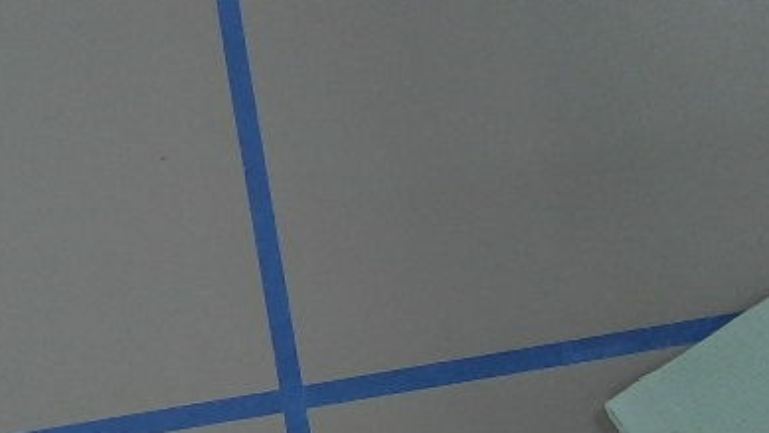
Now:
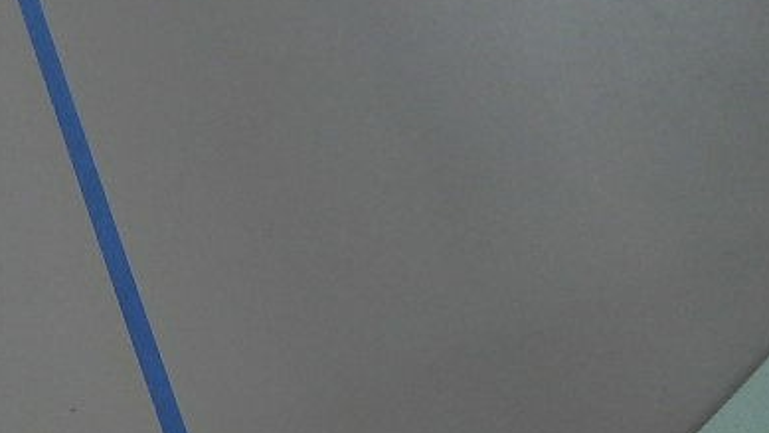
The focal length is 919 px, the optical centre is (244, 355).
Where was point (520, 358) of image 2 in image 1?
[621, 183]
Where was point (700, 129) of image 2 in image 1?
out of view
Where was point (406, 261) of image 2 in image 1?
[525, 65]
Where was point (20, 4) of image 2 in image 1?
out of view
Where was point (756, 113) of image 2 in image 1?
out of view
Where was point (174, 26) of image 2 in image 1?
out of view
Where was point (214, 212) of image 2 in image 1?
out of view
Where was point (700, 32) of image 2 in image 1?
out of view
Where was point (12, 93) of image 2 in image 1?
out of view
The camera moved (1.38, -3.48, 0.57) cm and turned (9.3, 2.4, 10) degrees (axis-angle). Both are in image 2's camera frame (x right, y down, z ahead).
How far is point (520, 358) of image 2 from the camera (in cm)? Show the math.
In image 1: (621, 183)
Lens distortion: small
Without the rotation = (621, 183) rotated by (-9.3, -2.4, -10) degrees = (548, 278)
Disparity in y = 278 − 358 = -80 px
Pixels from centre = 278 − 355 = -77 px
Depth = (focal length × move down − pixels from centre × move ahead) ÷ disparity = (919 × (-3.48) − (-77) × 0.57) ÷ (-80) = (-3198.12 − (-43.89)) ÷ (-80) = -3154.23 ÷ (-80) = 39.4 cm
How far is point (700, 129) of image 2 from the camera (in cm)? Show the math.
In image 1: out of view, so can't triangulate
Depth ≈ 41.7 cm
